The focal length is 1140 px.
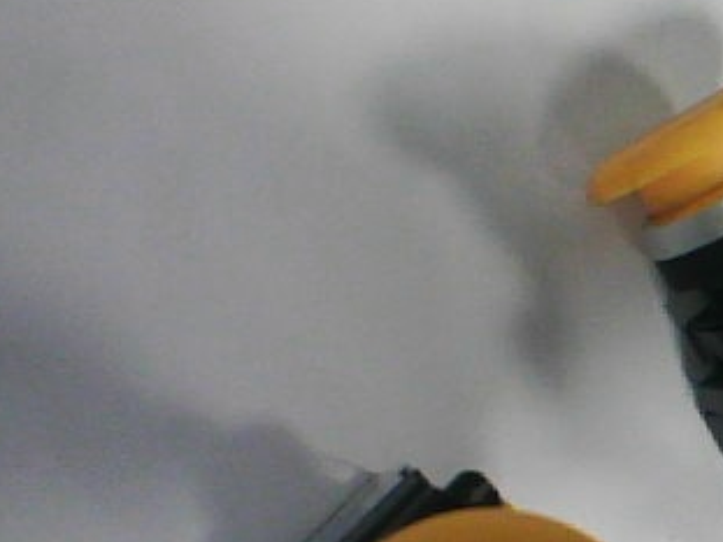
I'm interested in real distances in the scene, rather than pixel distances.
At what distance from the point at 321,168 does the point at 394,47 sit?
0.079 feet

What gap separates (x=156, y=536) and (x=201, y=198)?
5.5 cm

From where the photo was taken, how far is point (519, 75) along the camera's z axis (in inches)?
7.80

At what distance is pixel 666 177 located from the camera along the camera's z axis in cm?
17.1

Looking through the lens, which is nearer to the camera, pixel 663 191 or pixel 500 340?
pixel 663 191

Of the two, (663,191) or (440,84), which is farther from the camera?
(440,84)

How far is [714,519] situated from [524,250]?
60mm

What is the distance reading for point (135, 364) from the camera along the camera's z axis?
0.617 feet

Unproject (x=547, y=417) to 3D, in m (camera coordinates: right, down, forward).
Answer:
(0.032, 0.025, 0.194)

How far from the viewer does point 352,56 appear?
0.196 m

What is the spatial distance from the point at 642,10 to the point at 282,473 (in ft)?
0.337

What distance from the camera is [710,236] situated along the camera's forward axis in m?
0.170

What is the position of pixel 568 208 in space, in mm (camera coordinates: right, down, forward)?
(36, -11, 197)

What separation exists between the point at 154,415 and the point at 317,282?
1.32 inches

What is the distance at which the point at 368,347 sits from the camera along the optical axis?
0.630ft

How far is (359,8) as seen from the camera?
197mm

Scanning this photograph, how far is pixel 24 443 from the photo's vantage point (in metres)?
0.185

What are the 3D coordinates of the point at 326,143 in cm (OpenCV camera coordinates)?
(-0.6, -2.1, 19.5)

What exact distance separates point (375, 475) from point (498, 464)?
0.070 ft

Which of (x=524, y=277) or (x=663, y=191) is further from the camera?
(x=524, y=277)

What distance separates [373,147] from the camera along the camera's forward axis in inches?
7.68
